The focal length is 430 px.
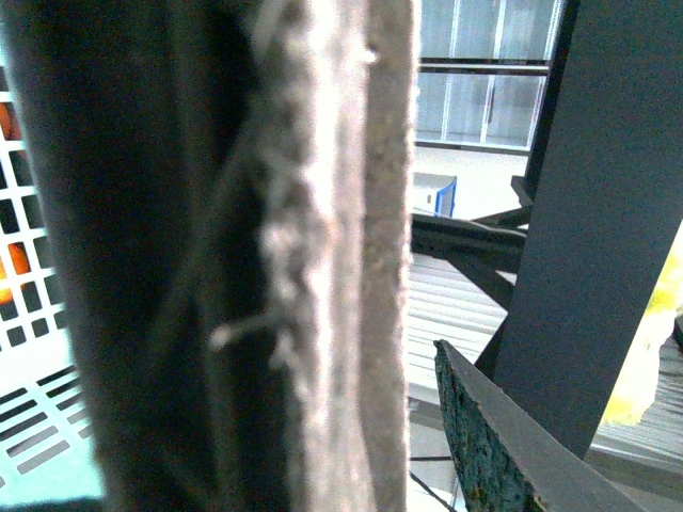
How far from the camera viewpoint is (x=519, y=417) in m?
0.07

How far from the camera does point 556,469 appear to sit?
6.2 centimetres

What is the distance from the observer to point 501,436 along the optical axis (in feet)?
0.22

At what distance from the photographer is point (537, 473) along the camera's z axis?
2.42 inches

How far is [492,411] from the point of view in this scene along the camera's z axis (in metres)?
0.07

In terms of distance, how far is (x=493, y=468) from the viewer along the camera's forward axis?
70mm

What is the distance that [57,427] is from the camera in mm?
257

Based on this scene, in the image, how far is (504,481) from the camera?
0.07 metres

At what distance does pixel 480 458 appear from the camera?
0.245 ft
